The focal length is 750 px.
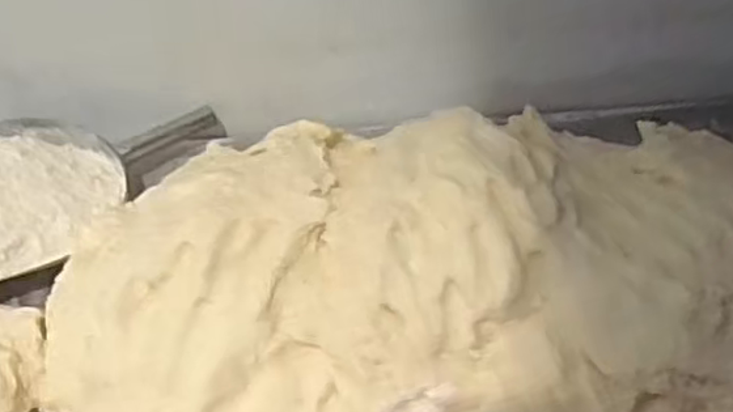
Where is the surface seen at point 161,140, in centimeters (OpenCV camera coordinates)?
(-19.1, -5.9, 76.5)

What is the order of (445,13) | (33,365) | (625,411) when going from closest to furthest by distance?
(625,411), (33,365), (445,13)

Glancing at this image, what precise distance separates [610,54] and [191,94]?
440mm

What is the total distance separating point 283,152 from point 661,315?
1.104ft

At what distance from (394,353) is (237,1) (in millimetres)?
442

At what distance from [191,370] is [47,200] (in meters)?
0.208

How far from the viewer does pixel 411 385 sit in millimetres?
557

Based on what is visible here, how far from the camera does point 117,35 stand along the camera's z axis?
0.827 metres

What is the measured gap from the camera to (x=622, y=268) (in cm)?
54.0

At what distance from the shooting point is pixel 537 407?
1.816 feet

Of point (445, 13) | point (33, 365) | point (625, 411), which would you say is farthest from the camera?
point (445, 13)

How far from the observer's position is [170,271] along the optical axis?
0.589 m

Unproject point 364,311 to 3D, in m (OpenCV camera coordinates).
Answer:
(0.000, 0.080, 0.562)

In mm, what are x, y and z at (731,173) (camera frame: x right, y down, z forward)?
(298, -27, 591)

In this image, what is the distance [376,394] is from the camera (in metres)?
0.557

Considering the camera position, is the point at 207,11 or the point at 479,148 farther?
the point at 207,11

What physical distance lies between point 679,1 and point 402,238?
1.350 feet

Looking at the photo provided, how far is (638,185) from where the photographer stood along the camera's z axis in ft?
1.950

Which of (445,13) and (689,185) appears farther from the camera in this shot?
(445,13)

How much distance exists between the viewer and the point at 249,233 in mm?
591

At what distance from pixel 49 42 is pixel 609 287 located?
1.995 ft

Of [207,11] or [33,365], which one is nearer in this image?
[33,365]

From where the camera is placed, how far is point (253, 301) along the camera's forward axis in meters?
0.578
